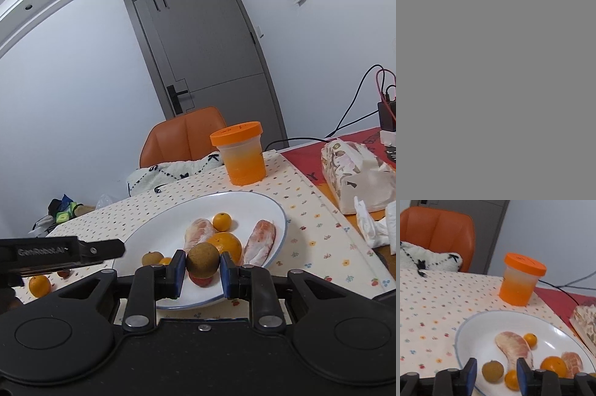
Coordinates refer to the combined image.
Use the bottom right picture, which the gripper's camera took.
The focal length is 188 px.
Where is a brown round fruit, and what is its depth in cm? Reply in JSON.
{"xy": [492, 371], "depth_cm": 21.3}
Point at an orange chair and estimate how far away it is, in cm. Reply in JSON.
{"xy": [434, 231], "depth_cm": 81.5}
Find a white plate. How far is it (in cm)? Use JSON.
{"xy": [474, 331], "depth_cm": 26.4}
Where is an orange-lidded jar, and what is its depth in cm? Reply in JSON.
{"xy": [522, 278], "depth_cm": 40.5}
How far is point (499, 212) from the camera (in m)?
1.57
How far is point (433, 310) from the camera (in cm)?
32.2
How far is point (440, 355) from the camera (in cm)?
24.1
